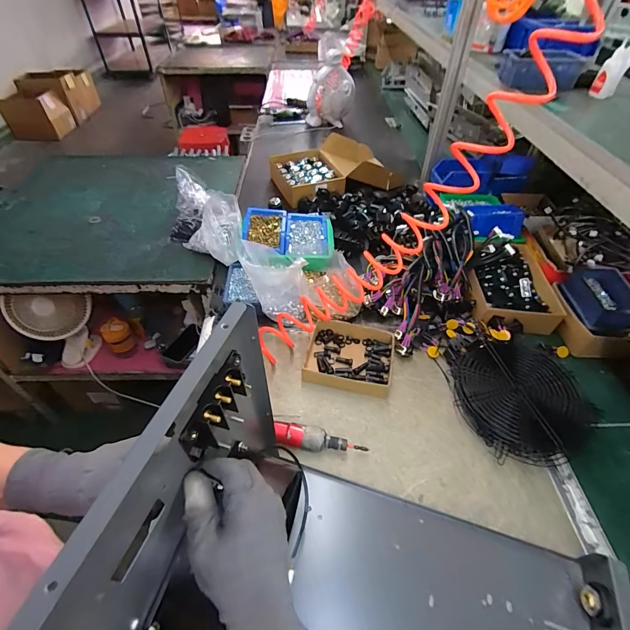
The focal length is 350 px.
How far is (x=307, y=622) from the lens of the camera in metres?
0.447

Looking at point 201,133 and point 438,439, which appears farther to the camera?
point 201,133

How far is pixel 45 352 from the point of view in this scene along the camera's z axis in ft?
3.884

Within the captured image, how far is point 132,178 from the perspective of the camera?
1306mm

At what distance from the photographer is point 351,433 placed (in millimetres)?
631

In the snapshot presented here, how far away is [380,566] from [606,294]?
73.1 centimetres

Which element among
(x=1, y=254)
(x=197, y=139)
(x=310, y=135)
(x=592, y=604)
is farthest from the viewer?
(x=197, y=139)

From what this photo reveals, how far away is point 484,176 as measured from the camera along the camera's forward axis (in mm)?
1065

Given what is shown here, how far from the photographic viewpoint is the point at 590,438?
61.7 cm

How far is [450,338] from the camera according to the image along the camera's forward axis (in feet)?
2.456

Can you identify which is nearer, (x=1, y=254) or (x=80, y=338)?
(x=1, y=254)

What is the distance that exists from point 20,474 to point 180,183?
90.0 cm

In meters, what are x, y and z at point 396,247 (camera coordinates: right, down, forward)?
(0.149, -0.123, 0.633)

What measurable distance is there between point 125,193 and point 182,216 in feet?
1.239

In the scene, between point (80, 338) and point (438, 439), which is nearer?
point (438, 439)

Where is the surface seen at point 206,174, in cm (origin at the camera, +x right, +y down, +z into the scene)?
(-42.1, -54.3, 134.0)

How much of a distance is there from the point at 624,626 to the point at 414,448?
1.017ft

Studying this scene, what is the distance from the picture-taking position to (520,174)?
3.775 feet

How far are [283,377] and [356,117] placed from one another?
1.672m

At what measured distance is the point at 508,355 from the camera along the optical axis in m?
0.687

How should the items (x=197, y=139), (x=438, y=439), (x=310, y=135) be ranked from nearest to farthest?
(x=438, y=439), (x=310, y=135), (x=197, y=139)

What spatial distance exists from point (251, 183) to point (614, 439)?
1291 mm

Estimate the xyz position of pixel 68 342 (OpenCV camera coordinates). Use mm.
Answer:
(-846, 93, 1190)
